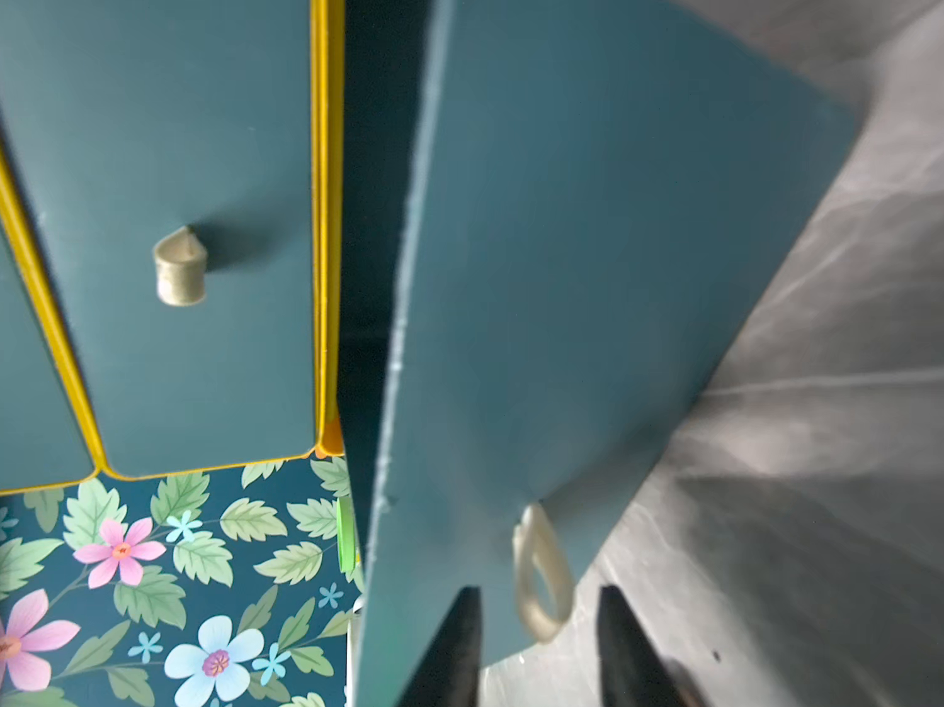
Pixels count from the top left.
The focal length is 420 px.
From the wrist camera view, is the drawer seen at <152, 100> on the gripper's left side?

Yes

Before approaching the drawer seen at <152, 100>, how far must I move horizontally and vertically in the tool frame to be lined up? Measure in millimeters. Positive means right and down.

-99, -97

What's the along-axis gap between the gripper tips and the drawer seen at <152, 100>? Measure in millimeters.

65

